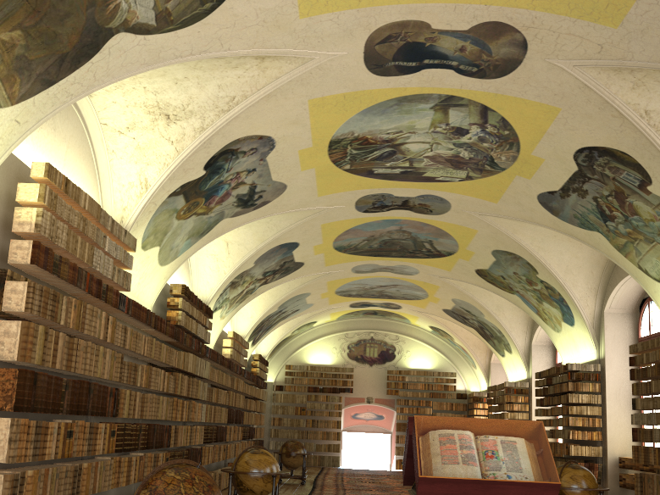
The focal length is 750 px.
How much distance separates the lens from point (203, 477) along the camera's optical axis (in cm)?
718

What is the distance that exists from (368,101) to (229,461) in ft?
61.5

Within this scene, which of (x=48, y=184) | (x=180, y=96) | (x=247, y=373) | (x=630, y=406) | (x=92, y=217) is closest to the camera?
(x=48, y=184)

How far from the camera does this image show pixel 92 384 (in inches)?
426

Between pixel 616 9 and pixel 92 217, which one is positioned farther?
pixel 92 217

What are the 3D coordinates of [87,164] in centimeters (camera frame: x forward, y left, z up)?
(1224, 393, 133)

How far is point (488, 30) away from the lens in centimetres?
1089

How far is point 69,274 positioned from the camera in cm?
986

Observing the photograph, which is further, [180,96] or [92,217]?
[180,96]

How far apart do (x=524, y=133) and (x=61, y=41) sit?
858 centimetres

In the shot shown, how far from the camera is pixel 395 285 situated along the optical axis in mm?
29554

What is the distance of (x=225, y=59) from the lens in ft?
35.9

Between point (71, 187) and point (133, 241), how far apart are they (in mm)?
2877

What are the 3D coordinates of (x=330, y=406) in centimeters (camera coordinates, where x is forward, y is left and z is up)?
(3640, -4, -777)

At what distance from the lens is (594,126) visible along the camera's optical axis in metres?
12.7

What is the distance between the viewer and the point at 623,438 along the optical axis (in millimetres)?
19456

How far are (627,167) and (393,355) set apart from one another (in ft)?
83.4

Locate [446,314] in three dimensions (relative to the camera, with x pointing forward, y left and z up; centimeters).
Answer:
(3214, -501, -286)

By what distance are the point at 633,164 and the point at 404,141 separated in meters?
4.31

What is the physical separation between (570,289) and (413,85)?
988cm

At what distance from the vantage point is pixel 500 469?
665 centimetres

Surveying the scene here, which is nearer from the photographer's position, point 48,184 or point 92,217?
point 48,184

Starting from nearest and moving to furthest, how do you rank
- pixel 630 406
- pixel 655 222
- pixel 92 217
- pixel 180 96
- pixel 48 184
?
pixel 48 184, pixel 92 217, pixel 180 96, pixel 655 222, pixel 630 406
